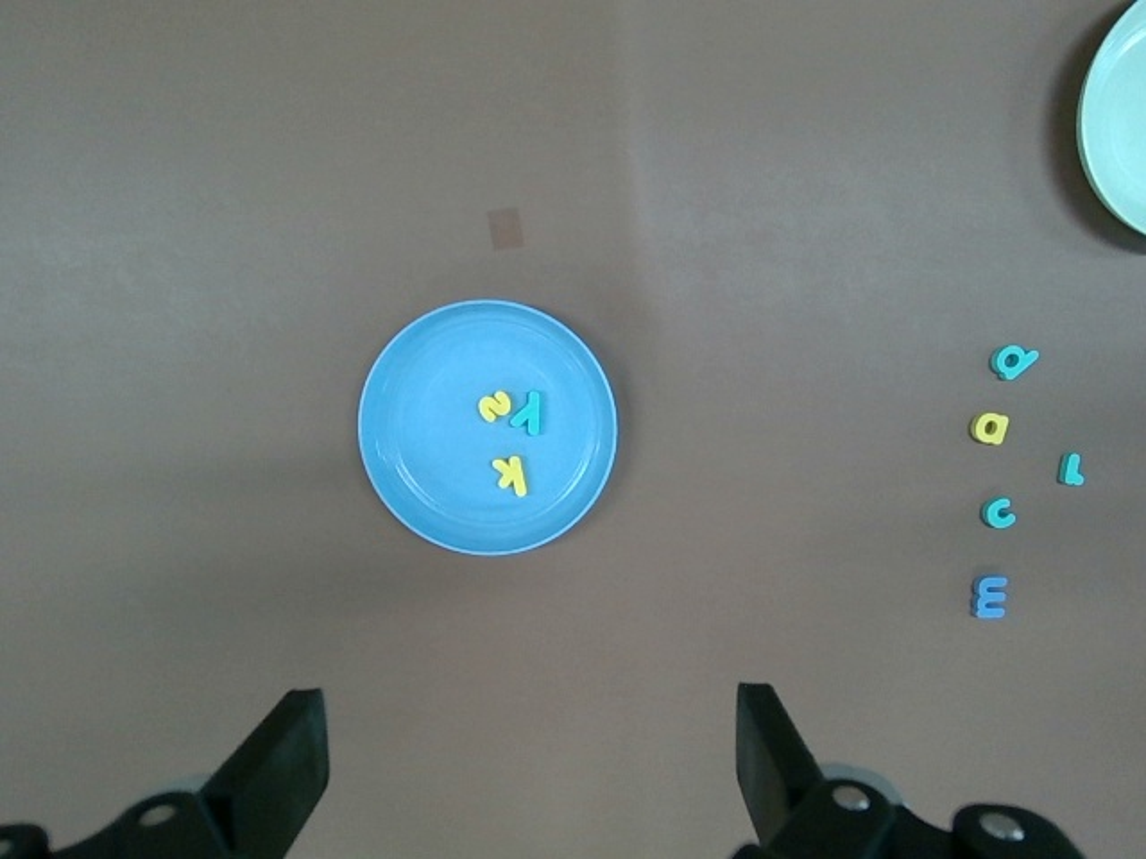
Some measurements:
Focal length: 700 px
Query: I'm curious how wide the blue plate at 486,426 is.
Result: Approximately 19.8 centimetres
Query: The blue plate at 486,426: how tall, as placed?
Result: Approximately 2.0 centimetres
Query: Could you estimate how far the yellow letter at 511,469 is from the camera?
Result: Approximately 55.1 centimetres
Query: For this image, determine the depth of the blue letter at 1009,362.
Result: Approximately 55.3 centimetres
